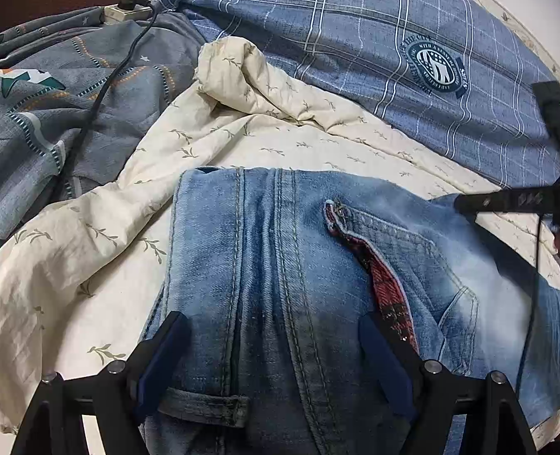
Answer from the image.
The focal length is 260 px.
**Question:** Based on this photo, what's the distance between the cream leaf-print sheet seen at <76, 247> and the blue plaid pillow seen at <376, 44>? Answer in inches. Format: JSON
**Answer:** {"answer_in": 20}

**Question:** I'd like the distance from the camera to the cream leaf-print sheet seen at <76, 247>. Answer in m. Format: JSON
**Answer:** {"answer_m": 0.11}

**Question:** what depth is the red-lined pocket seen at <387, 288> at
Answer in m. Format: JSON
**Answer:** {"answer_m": 0.12}

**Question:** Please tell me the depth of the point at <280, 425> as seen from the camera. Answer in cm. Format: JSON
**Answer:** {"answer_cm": 8}

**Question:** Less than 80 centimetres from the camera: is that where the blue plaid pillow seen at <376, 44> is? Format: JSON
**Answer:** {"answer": true}

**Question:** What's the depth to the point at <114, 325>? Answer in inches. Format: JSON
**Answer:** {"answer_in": 5}

